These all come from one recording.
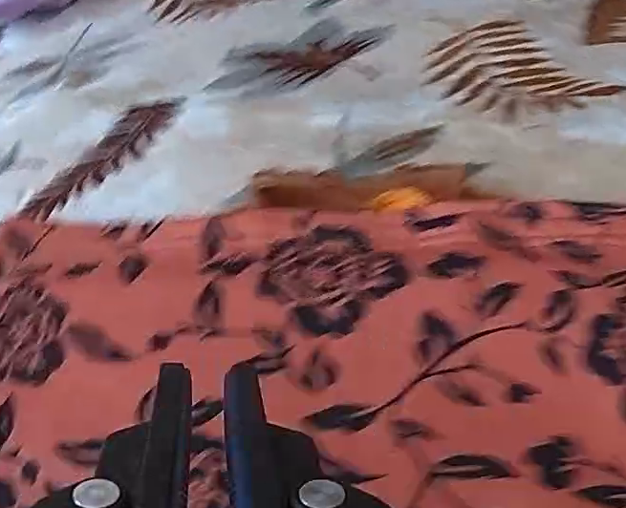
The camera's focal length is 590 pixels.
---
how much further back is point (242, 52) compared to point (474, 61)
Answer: It's 0.079 meters deeper.
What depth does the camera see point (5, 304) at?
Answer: About 0.312 meters.
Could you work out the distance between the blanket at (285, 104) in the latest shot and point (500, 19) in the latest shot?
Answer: My estimate is 0.226 meters.
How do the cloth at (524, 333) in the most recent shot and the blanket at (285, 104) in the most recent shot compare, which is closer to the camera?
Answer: The cloth is nearer the lens.
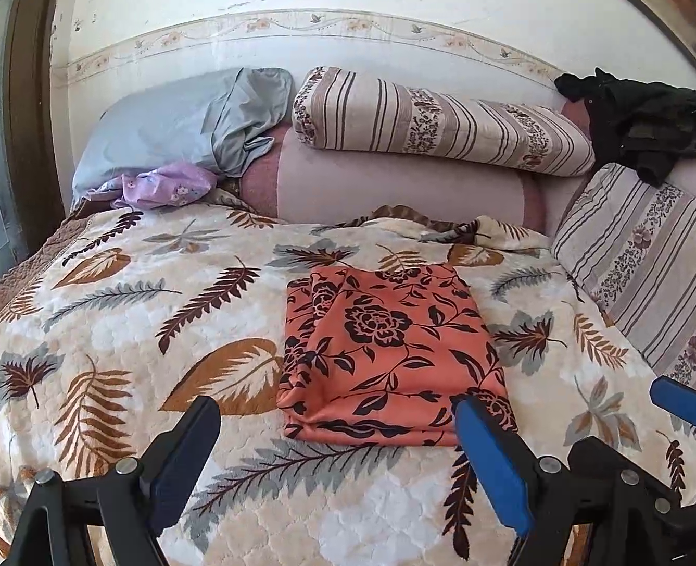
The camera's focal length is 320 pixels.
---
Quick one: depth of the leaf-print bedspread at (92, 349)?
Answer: About 0.308 meters.
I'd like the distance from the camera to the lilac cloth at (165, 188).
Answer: It's roughly 0.598 meters from the lens.
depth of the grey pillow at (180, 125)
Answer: Maybe 0.672 meters.
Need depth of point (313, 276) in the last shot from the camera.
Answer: The camera is 0.423 meters from point (313, 276) in the last shot.
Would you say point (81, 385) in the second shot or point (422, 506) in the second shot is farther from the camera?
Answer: That would be point (81, 385) in the second shot.
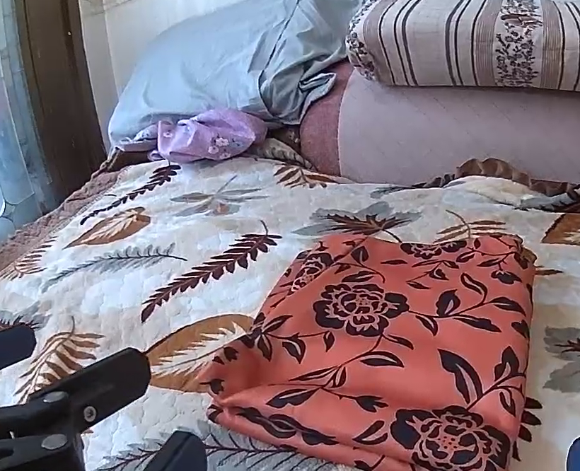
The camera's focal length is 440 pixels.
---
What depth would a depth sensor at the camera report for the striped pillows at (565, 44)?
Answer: That's 0.487 meters.
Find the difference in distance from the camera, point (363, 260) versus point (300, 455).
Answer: Looks like 0.144 meters.
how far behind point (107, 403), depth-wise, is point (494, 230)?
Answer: 0.407 meters farther.
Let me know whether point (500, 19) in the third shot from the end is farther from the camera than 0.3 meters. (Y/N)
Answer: Y
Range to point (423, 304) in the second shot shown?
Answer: Estimated at 0.398 meters.
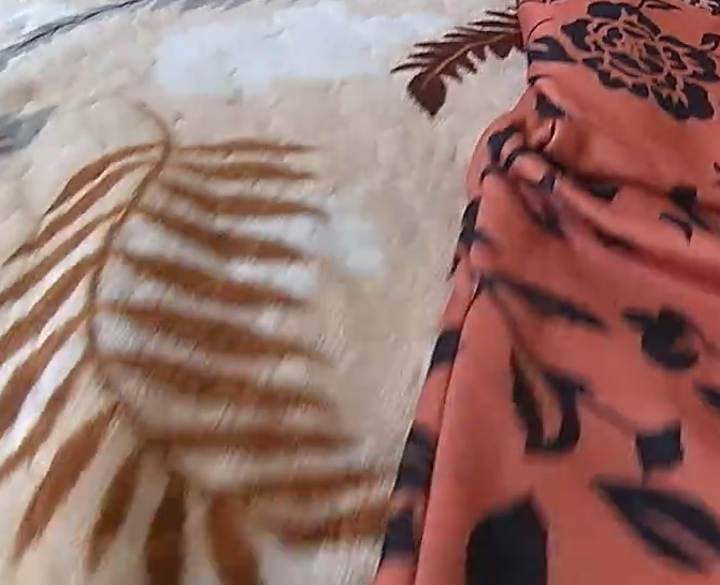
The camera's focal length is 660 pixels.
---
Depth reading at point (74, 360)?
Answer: It's 0.147 meters away.
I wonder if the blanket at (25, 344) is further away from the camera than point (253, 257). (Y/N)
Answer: N
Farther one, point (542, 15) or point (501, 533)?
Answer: Point (542, 15) lies farther out.
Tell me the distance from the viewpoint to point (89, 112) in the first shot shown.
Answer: About 0.486 meters from the camera.
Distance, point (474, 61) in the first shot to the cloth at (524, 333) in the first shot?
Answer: Approximately 0.279 meters.
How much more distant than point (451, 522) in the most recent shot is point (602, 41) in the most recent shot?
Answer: 0.124 meters farther.
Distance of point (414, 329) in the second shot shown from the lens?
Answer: 0.361 meters from the camera.
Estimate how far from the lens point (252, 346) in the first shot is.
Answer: Estimated at 0.275 meters.
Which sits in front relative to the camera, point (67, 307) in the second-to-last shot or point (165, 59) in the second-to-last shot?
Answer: Point (67, 307) in the second-to-last shot is closer.
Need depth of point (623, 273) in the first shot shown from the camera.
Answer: Depth: 0.266 meters.
